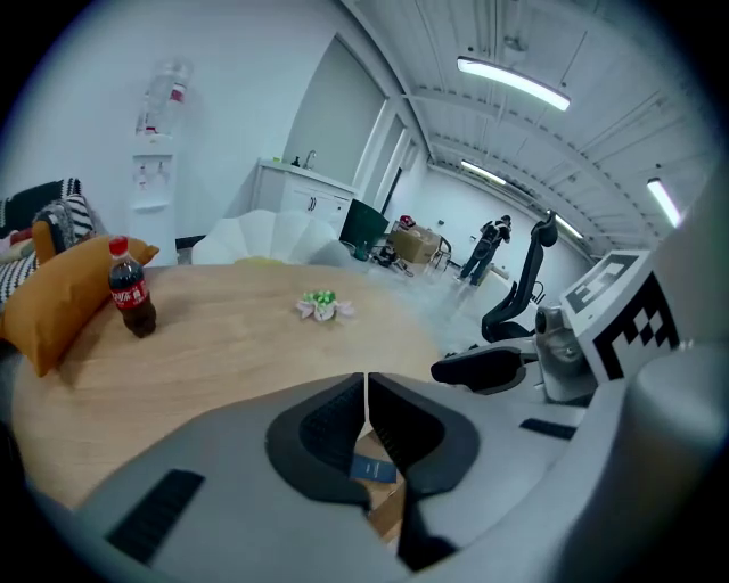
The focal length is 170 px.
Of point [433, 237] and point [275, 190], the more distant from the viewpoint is point [433, 237].
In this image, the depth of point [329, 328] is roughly 1.2 feet.
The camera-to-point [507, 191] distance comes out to 11.1 feet.
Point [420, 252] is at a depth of 10.0 feet.
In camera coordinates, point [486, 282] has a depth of 8.1 feet.
